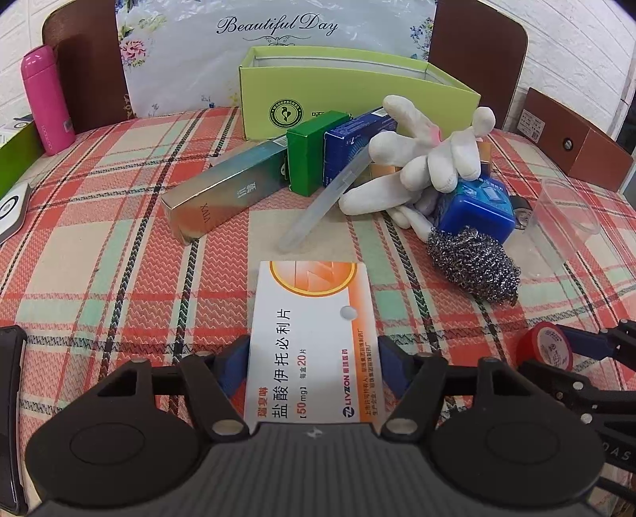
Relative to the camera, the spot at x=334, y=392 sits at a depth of 0.124 m.
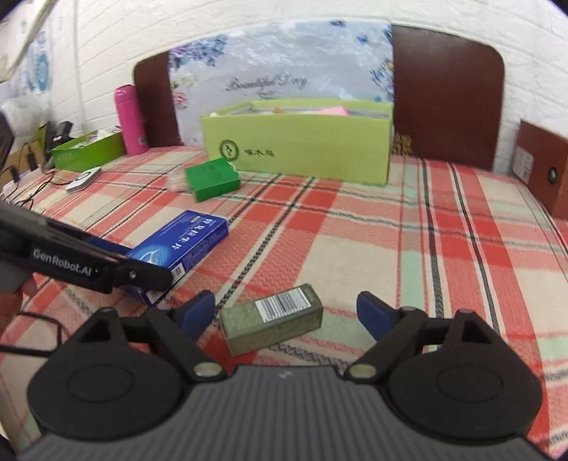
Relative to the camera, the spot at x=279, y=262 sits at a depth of 0.218 m.
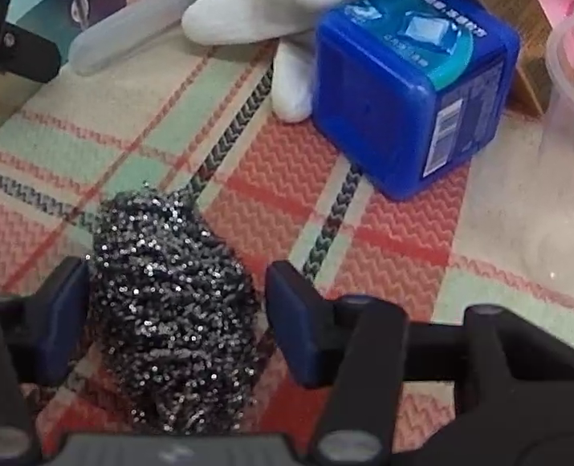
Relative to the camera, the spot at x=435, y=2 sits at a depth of 0.196 m.
